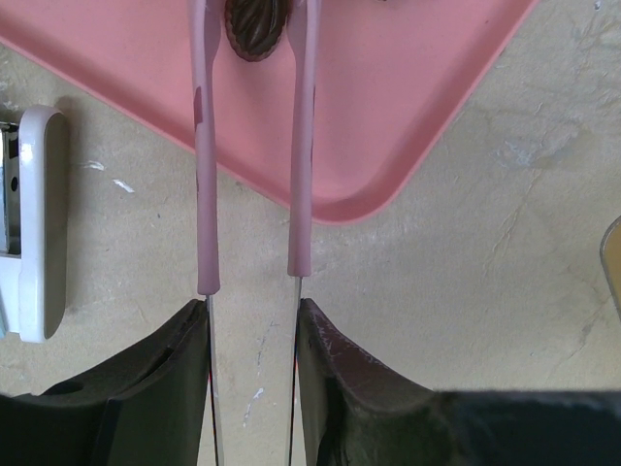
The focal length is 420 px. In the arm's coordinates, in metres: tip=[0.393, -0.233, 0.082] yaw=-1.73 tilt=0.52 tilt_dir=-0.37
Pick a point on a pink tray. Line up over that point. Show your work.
Pink tray: at (408, 52)
Where the gripper would land: (244, 245)
Offset right in the picture ~ 0.073 m
Offset up in the picture ~ 0.090 m
Picture right, in the arm's axes = (cos(yaw), sin(yaw)) = (cos(-1.73), sin(-1.73)) = (-0.159, -0.987)
Picture up, in the arm's axes = (-sin(yaw), cos(yaw)) = (0.987, -0.159)
Move = offset right * picture right + offset up * picture up = 0.073 * (-0.159, -0.987) + 0.090 * (0.987, -0.159) = (0.077, -0.086) m
Goal = tip + move = (0.393, -0.233) + (0.077, -0.086) = (0.470, -0.319) m
Length of the move = sqrt(0.077**2 + (-0.086)**2) = 0.115 m
Lined up already (within 0.02 m)? 0.115 >= 0.02, so no
